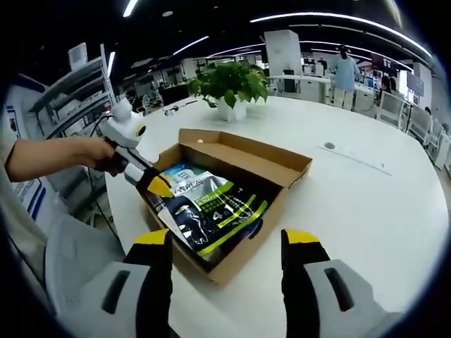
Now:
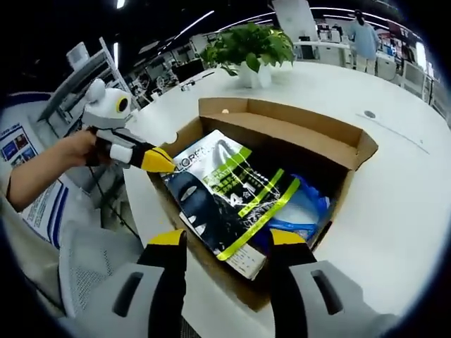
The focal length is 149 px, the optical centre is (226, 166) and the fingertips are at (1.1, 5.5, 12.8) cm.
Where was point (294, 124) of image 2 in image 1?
[254, 155]
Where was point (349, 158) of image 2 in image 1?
[289, 180]
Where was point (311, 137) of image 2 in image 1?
[262, 165]
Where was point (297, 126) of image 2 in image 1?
[256, 157]
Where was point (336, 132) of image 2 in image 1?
[288, 161]
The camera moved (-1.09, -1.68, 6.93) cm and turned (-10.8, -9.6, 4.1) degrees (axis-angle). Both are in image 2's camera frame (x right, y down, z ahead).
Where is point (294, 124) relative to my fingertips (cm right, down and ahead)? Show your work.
Match in image 1: (254, 155)
Lens distortion: too large to triangulate
Estimated depth ≈ 28.7 cm
Right of the camera ≈ 14.5 cm
Down from the camera ≈ -8.9 cm
Offset = (right, down, depth) - fingertips = (14.5, -8.9, 28.7) - (1.1, 5.5, 12.8) = (13.4, -14.4, 15.9) cm
If I closed now, would that point be between the fingertips? no
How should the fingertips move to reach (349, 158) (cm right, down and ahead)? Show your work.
Match in image 1: (289, 180)
Lens distortion: too large to triangulate
Estimated depth ≈ 13.6 cm
Right of the camera ≈ 15.2 cm
Down from the camera ≈ -1.0 cm
Offset = (right, down, depth) - fingertips = (15.2, -1.0, 13.6) - (1.1, 5.5, 12.8) = (14.1, -6.5, 0.8) cm
If I closed now, would that point be between the fingertips? no
